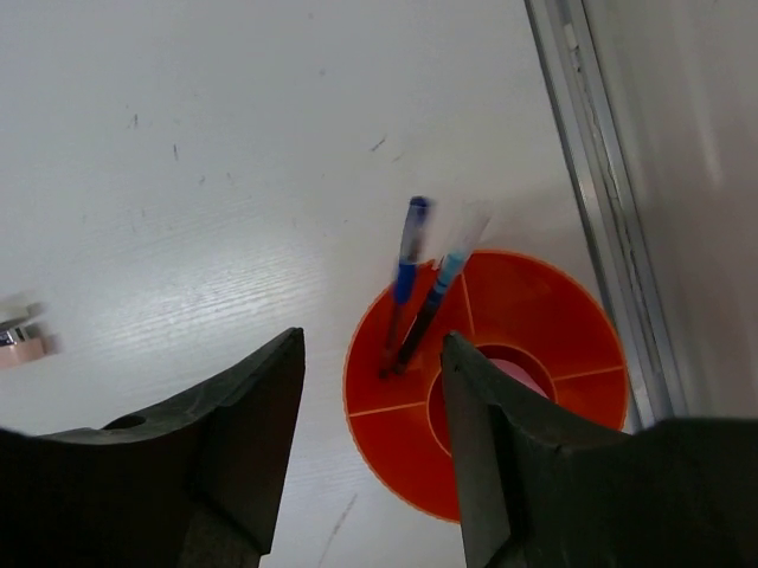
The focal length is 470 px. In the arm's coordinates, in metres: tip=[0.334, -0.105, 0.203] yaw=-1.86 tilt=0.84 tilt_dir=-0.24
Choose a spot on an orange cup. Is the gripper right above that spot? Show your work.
Orange cup: pixel (409, 462)
Where the gripper would land: (391, 309)
Error right in the image ≈ 0.009 m
Error up in the image ≈ -0.088 m
Image right, in the arm's axes = (cos(yaw), sin(yaw)) = (cos(-1.86), sin(-1.86)) = (-0.285, -0.958)
Image up, in the arm's axes = (-sin(yaw), cos(yaw)) = (0.958, -0.285)
Move = error right × image right + error up × image up = 0.009 × (-0.285, -0.958) + (-0.088) × (0.958, -0.285) = (-0.087, 0.016) m
Target = tip + move = (0.334, -0.105) + (-0.087, 0.016) = (0.247, -0.089) m
Distance to move = √((-0.087)² + 0.016²) = 0.088 m
Lined up (within 0.02 m)? 0.088 ≥ 0.02, so no
